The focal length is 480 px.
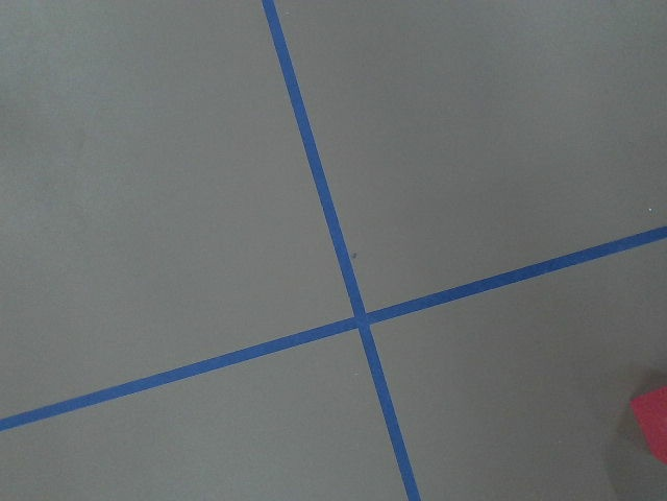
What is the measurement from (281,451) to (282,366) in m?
0.072

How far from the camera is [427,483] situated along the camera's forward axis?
0.409m

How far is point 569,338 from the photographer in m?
0.406

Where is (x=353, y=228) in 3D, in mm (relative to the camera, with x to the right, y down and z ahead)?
(18, -21, 419)

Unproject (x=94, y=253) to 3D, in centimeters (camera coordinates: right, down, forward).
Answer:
(-21.3, 0.0, 43.2)

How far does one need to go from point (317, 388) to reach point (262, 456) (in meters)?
0.076

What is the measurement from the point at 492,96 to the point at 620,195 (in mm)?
136

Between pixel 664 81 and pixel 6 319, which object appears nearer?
pixel 664 81

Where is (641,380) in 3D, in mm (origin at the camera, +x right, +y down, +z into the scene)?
(256, 106, 401)

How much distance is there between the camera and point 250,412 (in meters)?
0.419

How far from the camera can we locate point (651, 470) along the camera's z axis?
0.399 metres

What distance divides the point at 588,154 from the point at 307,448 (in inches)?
13.58

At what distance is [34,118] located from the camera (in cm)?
43.8

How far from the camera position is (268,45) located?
42.7 cm

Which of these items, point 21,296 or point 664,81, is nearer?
point 664,81

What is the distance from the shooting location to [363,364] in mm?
415

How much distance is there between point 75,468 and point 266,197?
293 millimetres

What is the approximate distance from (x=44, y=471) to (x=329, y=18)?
0.474 meters

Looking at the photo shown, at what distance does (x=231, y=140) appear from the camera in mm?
427

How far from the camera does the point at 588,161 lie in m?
0.409
